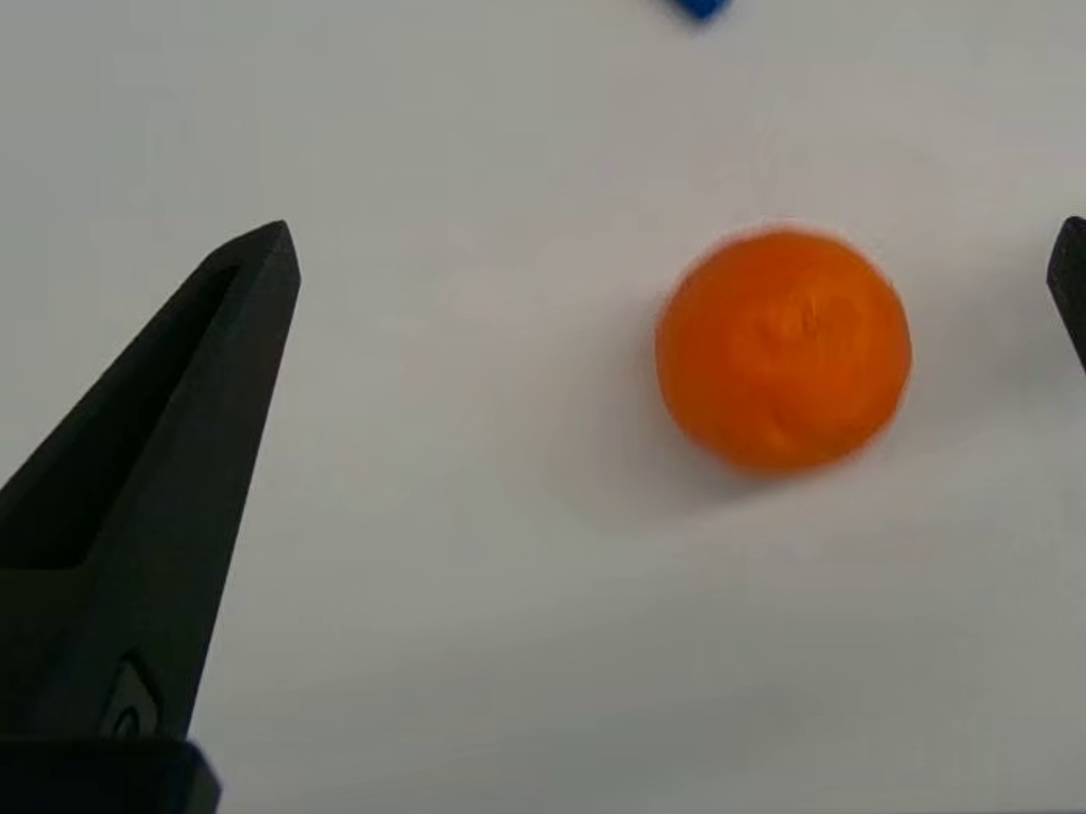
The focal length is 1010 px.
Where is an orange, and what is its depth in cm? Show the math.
Pixel: (780, 344)
Edge pixels: (694, 265), (869, 440)
Size in pixels = √((869 − 694)² + (440 − 265)²) = 247 px
Actual size ≈ 7.1 cm
Depth = focal length × actual size / size in pixels = 1010 × 7.1 / 247 = 29.0 cm
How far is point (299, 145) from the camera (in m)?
0.348
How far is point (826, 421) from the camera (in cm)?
27.9
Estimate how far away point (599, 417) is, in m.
0.340
